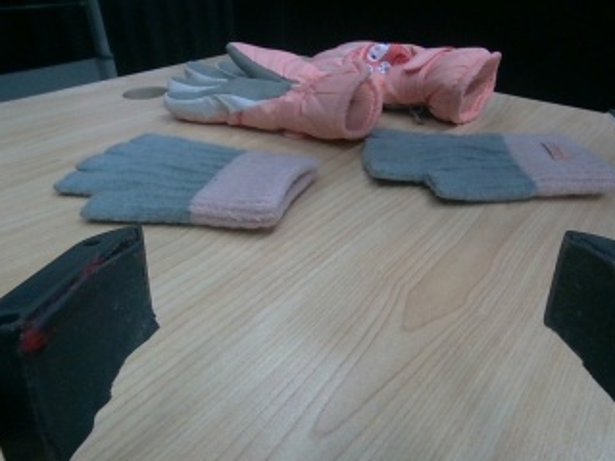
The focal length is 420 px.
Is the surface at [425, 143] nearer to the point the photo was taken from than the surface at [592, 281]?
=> No
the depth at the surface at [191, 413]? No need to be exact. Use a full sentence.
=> The z-distance from the camera to the surface at [191, 413] is 143 millimeters.
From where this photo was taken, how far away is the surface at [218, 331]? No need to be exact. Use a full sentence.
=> The range from the camera to the surface at [218, 331] is 173 millimeters.
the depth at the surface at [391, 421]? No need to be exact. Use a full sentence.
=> Seen from the camera, the surface at [391, 421] lies at a depth of 140 millimeters.
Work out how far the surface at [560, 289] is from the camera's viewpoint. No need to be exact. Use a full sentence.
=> The camera depth at the surface at [560, 289] is 86 millimeters.
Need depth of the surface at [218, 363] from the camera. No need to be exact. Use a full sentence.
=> Along the camera's viewing axis, the surface at [218, 363] is 159 millimeters out.
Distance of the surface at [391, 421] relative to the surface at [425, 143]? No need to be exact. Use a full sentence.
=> The distance from the surface at [425, 143] to the surface at [391, 421] is 227 millimeters.
